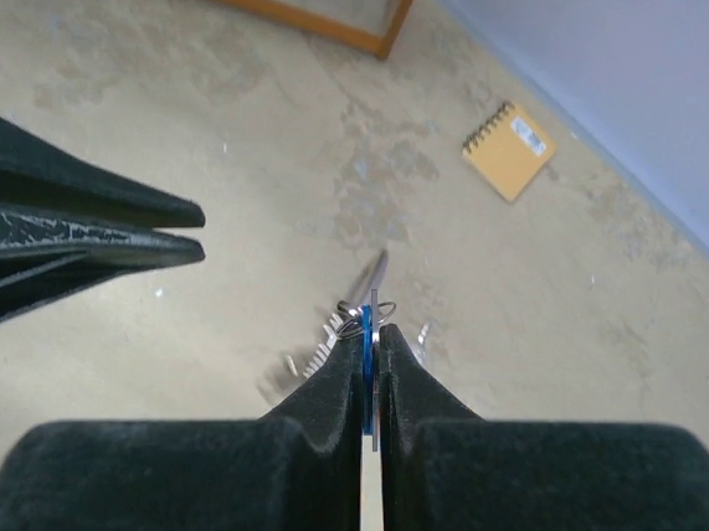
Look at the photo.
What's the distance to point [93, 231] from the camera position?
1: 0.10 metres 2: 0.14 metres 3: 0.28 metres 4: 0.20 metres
2
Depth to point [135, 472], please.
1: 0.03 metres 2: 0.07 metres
1
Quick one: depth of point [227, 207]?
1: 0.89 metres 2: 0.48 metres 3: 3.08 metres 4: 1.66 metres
2
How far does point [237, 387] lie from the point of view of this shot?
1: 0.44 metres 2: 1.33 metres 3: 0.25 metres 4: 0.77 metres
1
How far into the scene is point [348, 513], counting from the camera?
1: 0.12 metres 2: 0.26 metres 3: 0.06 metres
3
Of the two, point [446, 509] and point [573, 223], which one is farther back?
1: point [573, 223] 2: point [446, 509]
1
